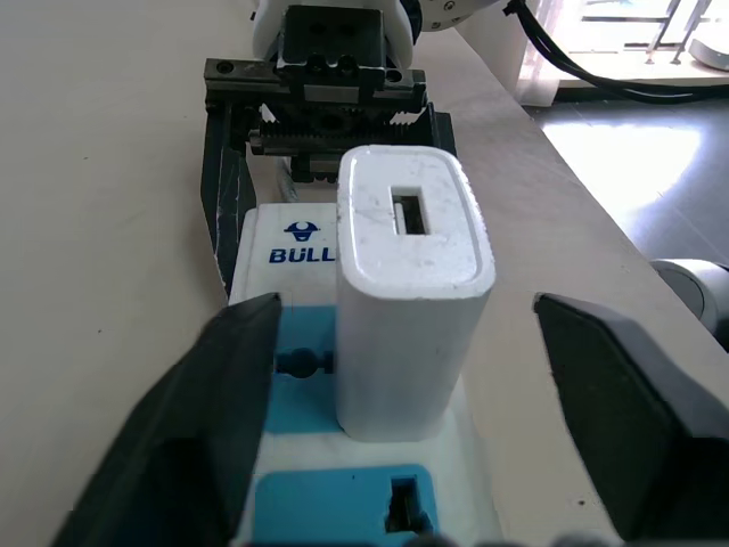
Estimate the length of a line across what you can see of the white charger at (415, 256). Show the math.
Real size ≈ 6.0 cm
Opposite edges: (414, 440), (417, 146)
Apparent size = sqrt((417 - 414)^2 + (440 - 146)^2) = 294 px
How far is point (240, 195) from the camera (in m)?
0.145
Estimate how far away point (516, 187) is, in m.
0.227
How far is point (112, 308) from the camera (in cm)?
16.0
